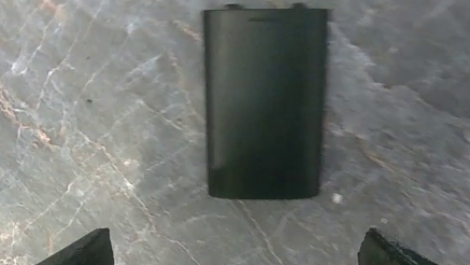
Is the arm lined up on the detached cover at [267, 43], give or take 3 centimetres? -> no
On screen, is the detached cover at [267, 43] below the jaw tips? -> no
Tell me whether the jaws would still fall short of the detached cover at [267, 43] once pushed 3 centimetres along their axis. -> yes
